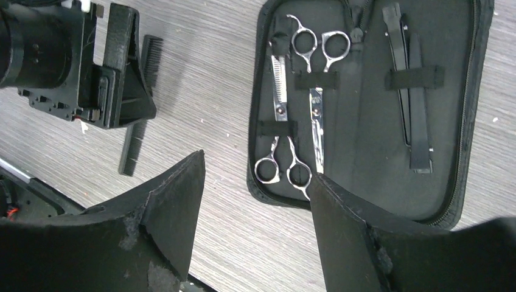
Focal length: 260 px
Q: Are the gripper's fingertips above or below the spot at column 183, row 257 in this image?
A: Above
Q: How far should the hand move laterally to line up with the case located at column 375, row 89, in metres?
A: Right: 0.114 metres
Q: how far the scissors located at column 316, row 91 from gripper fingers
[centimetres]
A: 14.7 centimetres
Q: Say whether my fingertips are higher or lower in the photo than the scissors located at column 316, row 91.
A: Lower
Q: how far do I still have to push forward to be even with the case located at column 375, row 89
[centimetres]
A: 12.1 centimetres
